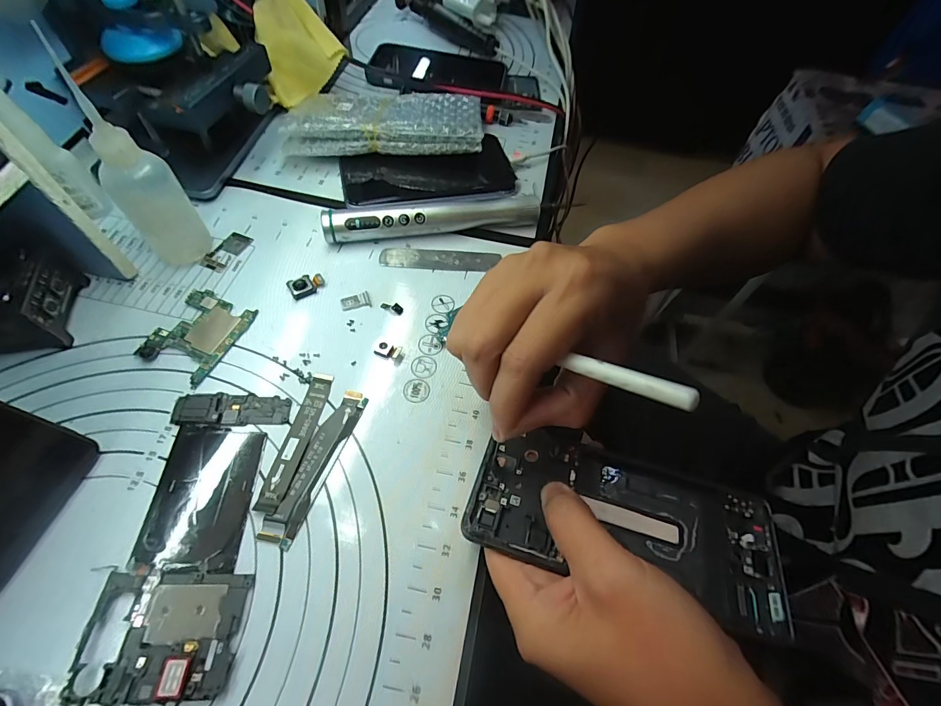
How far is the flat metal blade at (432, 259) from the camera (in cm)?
32.1
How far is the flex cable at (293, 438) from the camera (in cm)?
24.0
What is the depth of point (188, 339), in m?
0.267
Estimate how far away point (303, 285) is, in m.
0.292
